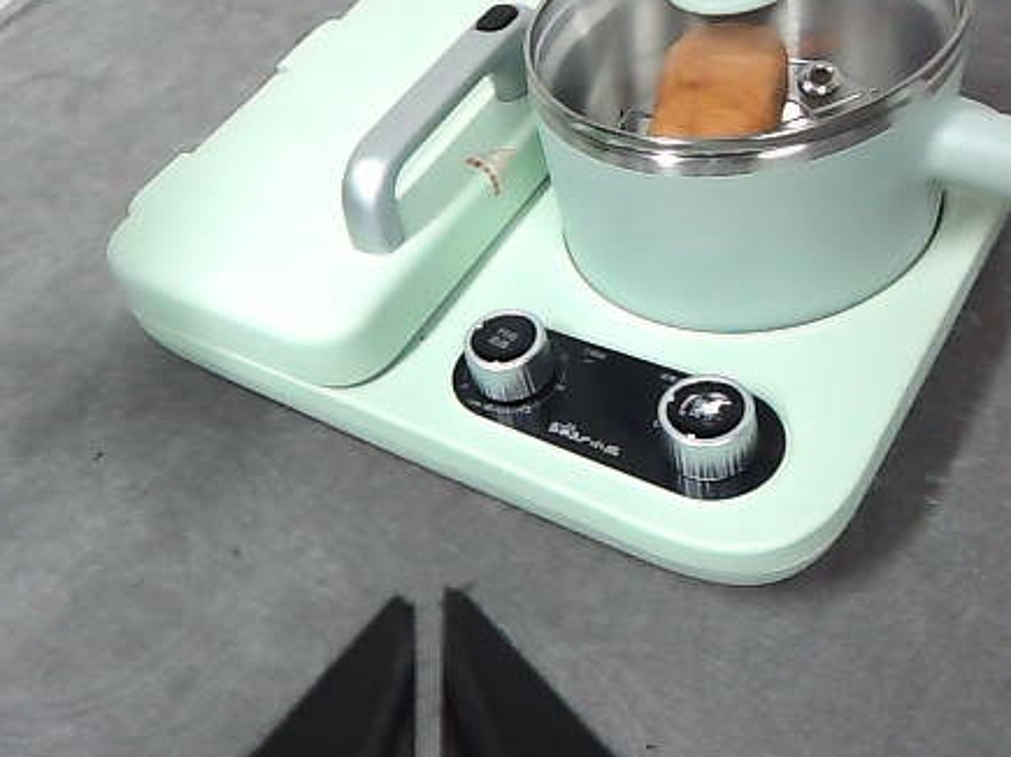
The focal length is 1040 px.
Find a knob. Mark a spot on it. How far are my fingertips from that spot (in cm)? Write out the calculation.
Where the fingertips would meet: at (431, 631), depth ≈ 12.3 cm
Knob: at (510, 358), depth ≈ 40.2 cm
Ahead = object depth - fingertip depth = 40.2 - 12.3 = 27.9 cm
Right of the fingertips ≈ 3.2 cm
Down from the fingertips ≈ -3.8 cm
Total distance = √(ahead² + right² + down²) = √(27.9² + 3.2² + (-3.8)²) = 28.3 cm
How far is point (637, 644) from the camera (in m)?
0.393
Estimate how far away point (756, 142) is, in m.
0.339
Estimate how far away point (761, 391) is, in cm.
38.6
